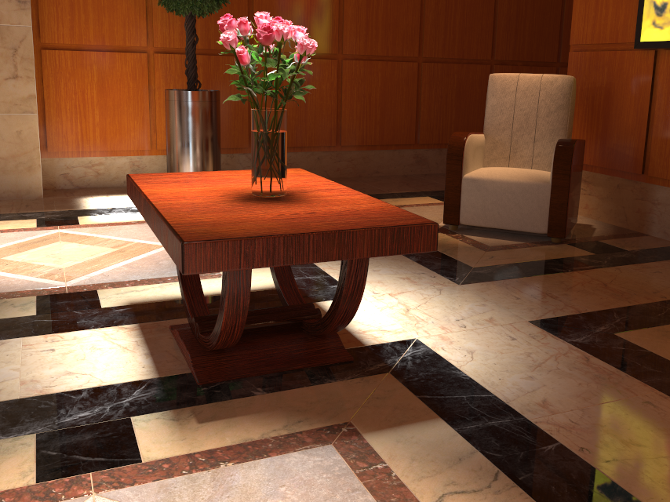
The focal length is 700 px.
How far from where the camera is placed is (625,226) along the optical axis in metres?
4.43

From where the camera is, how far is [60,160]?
5.37m

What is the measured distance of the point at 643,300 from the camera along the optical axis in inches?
119

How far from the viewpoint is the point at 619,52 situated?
429 centimetres

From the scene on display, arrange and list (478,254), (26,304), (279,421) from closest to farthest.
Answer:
1. (279,421)
2. (26,304)
3. (478,254)

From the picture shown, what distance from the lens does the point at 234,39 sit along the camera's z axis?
207 centimetres

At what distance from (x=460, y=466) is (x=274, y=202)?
97 cm

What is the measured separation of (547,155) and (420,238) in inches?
103

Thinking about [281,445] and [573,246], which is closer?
[281,445]

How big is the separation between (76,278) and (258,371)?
136cm

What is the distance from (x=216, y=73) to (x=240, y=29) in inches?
141

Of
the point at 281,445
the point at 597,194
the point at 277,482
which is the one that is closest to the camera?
the point at 277,482

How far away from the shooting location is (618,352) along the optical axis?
8.05 feet

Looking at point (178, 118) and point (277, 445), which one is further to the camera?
point (178, 118)

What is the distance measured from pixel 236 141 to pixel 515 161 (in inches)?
97.3

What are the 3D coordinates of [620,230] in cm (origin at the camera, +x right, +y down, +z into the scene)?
(181, -13, 436)

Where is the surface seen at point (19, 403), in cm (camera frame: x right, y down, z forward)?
(-90, 43, 204)

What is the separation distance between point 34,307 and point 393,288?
1.49 meters

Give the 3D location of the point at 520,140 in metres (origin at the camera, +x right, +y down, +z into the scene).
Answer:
(1.17, -0.70, 4.33)

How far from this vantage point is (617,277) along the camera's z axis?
11.0 feet

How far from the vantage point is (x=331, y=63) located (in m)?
5.96

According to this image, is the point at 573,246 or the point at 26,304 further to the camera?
the point at 573,246

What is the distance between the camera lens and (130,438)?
186cm
